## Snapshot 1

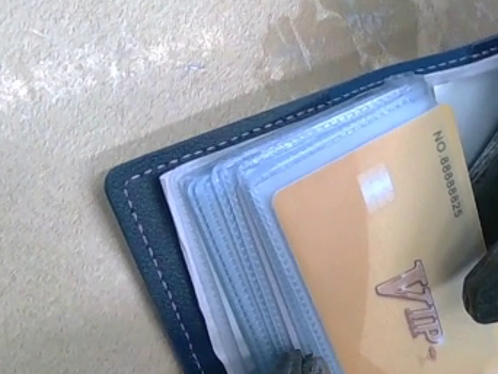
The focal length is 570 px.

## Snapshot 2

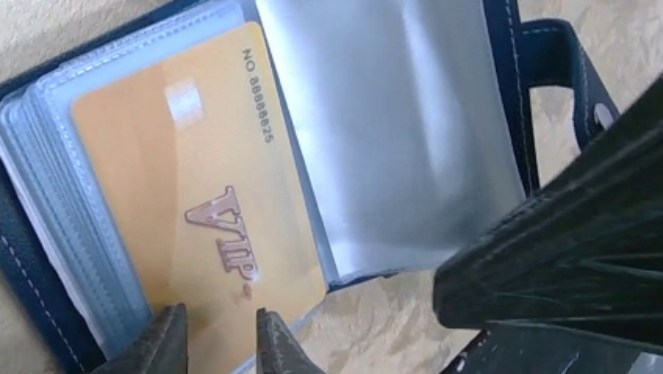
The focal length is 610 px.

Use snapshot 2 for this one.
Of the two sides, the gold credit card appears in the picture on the left.
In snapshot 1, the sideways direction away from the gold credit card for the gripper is left.
